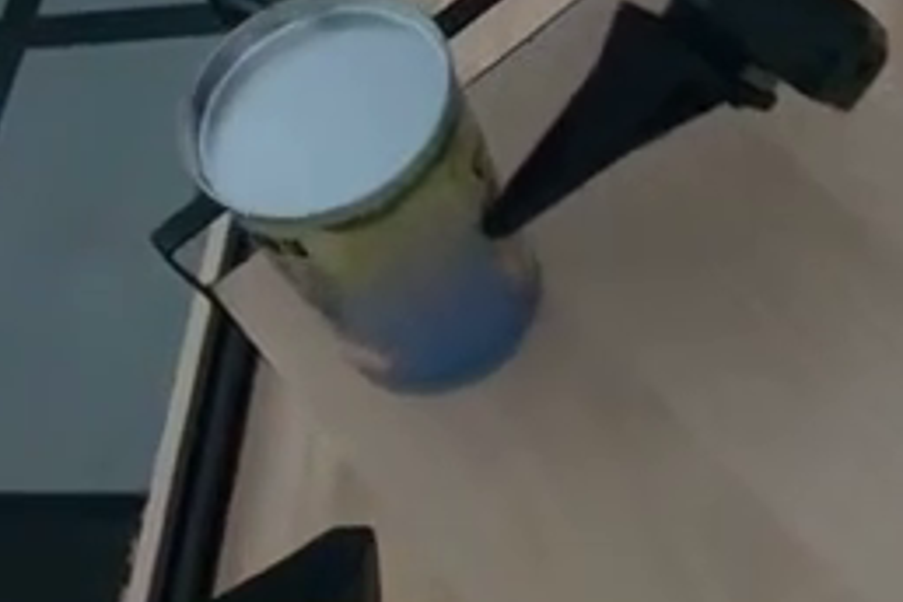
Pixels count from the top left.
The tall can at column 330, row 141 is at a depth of 10.5 inches.
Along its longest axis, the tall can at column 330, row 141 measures 4.4 inches.
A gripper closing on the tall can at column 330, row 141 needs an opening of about 2.4 inches.
